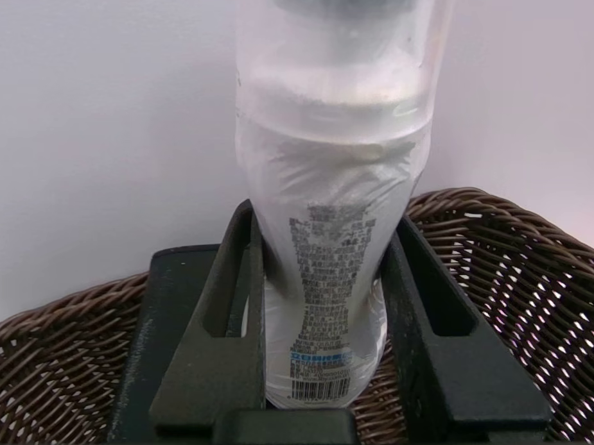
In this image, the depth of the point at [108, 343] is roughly 209mm.
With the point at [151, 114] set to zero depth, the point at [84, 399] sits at 42mm.
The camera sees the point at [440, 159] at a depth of 232mm.
